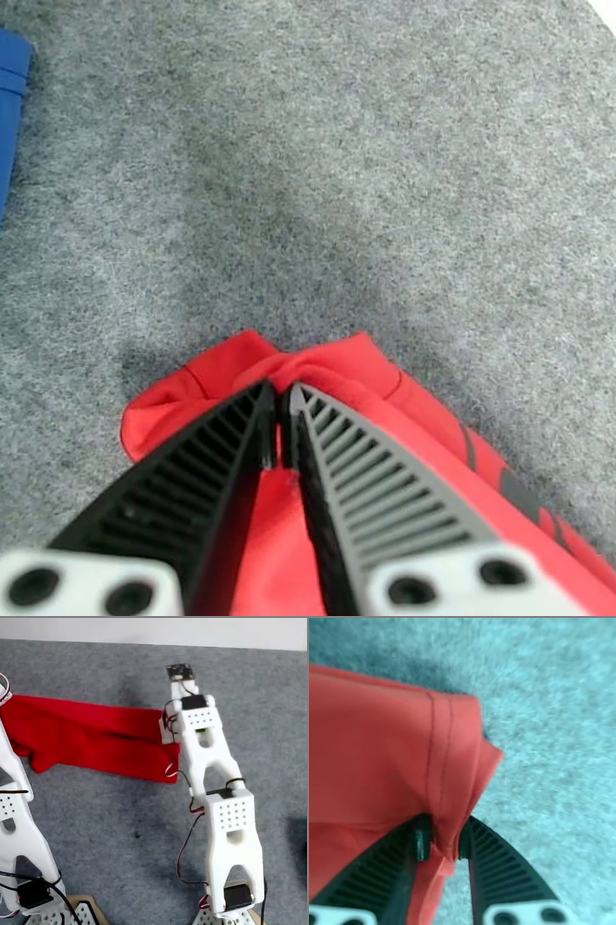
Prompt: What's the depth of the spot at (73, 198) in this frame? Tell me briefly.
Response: The spot at (73, 198) sits 0.207 m from the camera.

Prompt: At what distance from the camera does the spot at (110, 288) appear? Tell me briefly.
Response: The estimated depth of the spot at (110, 288) from the camera is 0.208 m.

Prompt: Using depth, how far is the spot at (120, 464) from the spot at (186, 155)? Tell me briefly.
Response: The 3D distance between the spot at (120, 464) and the spot at (186, 155) comes to 0.113 m.

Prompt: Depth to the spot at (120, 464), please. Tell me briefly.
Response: The distance between the lens and the spot at (120, 464) is 0.202 m.

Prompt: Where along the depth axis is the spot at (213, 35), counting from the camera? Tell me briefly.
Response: Seen from the camera, the spot at (213, 35) lies at a depth of 0.220 m.

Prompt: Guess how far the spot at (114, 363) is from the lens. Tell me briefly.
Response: The z-distance from the camera to the spot at (114, 363) is 0.204 m.

